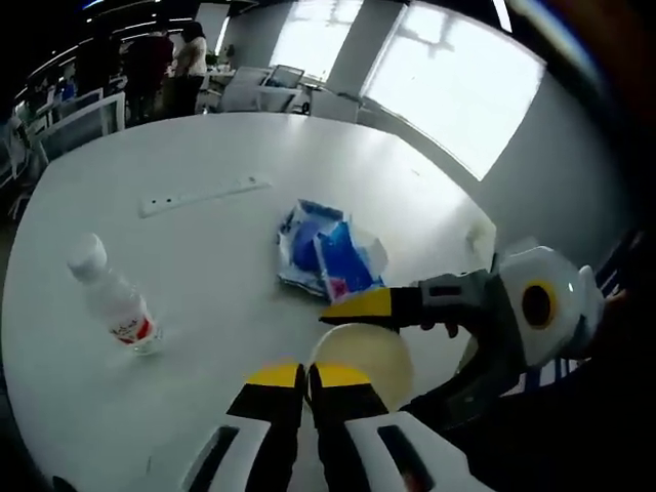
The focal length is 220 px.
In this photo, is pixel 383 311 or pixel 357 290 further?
pixel 357 290

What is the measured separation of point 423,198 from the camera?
29.25 inches

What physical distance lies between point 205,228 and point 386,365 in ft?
1.168

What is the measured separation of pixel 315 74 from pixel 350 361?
393.0cm

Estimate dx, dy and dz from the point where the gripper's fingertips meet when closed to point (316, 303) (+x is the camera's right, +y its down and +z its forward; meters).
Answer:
(0.002, 0.016, 0.207)

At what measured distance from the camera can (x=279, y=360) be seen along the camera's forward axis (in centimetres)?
26.2

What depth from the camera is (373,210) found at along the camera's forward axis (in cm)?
54.7

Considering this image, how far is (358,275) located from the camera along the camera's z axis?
0.320m

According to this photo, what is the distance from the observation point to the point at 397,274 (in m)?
0.428

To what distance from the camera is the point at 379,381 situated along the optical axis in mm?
105

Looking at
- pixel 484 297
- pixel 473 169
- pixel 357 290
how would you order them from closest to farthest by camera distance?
pixel 484 297
pixel 357 290
pixel 473 169

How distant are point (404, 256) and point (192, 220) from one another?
0.450m

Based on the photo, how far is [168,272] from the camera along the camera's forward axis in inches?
10.95

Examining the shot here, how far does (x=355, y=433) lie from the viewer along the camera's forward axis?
0.051 m

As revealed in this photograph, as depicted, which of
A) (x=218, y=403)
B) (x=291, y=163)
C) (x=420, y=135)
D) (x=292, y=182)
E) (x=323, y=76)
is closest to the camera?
(x=218, y=403)

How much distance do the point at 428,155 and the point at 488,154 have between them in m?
0.687

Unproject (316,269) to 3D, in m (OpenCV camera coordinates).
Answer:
(-0.001, 0.013, 0.352)

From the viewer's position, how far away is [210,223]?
357mm

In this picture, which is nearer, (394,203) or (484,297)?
(484,297)

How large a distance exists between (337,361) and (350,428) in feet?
0.189

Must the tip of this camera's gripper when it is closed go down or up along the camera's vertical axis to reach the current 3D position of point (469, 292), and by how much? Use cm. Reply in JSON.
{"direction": "up", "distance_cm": 2.8}

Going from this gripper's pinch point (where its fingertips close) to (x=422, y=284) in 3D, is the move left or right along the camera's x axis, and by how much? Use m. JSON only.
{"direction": "right", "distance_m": 0.077}

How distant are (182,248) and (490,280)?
394 mm

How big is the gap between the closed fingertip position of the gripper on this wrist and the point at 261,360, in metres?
0.166

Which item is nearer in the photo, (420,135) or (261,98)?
(261,98)

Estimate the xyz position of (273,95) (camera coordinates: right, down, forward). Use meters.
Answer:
(-0.212, -0.807, 0.827)

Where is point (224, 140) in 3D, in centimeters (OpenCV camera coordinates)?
(-28.2, -36.9, 55.7)
